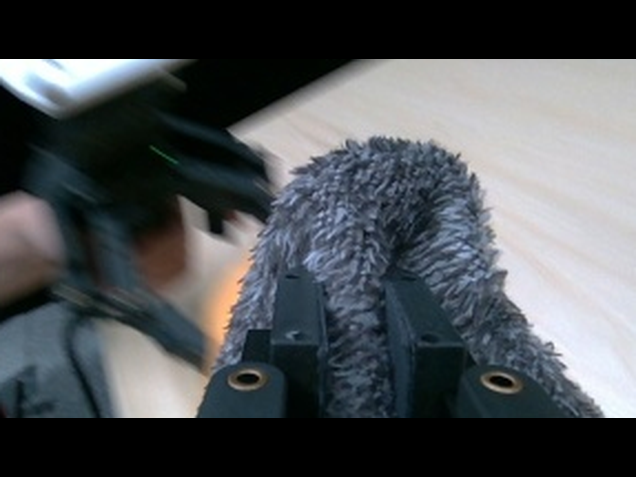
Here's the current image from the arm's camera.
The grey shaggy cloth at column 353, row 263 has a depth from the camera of 9.5 cm.
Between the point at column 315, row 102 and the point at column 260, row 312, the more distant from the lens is the point at column 315, row 102.
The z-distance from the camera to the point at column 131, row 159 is 22.5 cm.
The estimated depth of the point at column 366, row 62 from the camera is 65.6 cm.
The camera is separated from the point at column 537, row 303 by 27.2 cm.
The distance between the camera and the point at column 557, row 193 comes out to 33.9 cm.
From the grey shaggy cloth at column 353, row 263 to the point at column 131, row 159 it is 16.7 cm.
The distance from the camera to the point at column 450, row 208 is 11.0 cm.
